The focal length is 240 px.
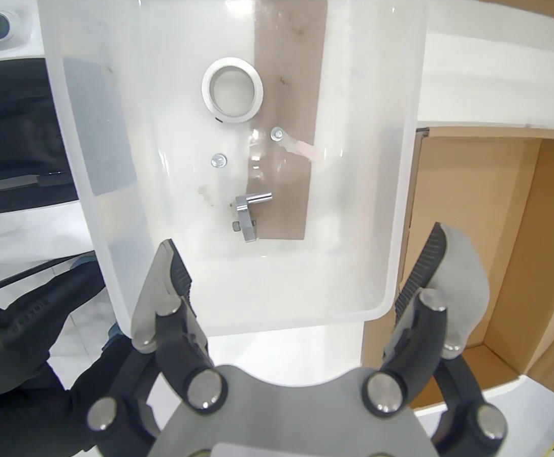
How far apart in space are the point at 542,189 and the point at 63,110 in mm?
441

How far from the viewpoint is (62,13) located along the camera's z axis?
0.11 meters

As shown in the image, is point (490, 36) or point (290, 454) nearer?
point (290, 454)

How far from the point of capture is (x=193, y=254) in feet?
0.85

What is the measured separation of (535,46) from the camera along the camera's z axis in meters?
0.21

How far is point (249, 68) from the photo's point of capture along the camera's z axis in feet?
0.62

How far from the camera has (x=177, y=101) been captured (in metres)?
0.21

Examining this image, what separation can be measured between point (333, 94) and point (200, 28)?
12.4cm

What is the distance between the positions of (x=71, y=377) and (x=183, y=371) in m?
1.68

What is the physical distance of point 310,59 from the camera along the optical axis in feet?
0.67

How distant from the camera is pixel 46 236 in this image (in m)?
0.60

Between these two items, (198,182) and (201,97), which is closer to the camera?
(201,97)

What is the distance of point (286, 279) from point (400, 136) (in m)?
0.19

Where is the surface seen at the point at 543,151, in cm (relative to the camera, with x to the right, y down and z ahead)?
(30.7, -8.9, 24.6)

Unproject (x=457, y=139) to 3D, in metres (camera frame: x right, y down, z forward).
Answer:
(0.186, -0.091, 0.233)

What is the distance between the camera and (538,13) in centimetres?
19.9

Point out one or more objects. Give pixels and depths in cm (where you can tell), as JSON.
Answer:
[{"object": "clear plastic bin", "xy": [86, 121]}, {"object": "brown strip", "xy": [289, 70], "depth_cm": 20.7}]

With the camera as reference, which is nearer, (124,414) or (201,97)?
(124,414)
